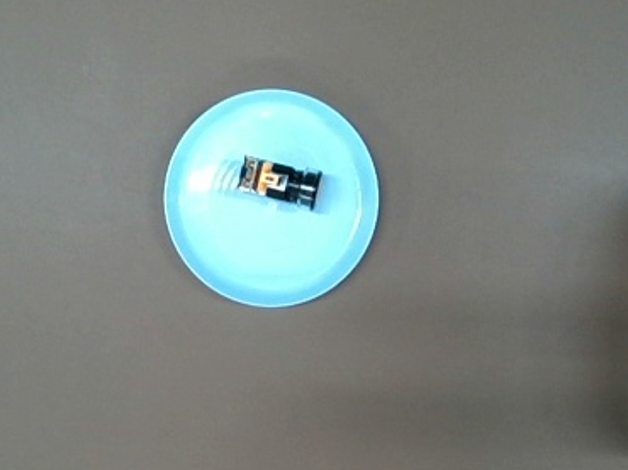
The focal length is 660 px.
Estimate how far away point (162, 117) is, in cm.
57.5
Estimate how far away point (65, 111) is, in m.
0.574
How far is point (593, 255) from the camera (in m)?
0.596
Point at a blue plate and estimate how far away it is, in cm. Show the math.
Location: (263, 251)
Edges: (271, 90), (271, 306)
Size in pixels = 306 - 90 = 216 px
Physical size ~ 18.5 cm
Distance = focal length * physical size / size in pixels = 660 * 18.5 / 216 = 56.5 cm
